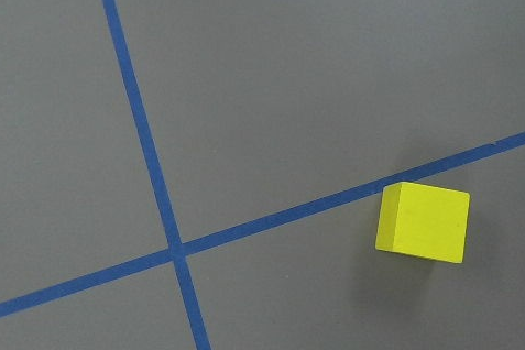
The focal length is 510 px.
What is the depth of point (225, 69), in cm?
41.2
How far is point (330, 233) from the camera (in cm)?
39.3
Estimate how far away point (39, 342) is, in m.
0.370
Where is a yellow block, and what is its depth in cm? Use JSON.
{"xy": [423, 217], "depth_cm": 34.9}
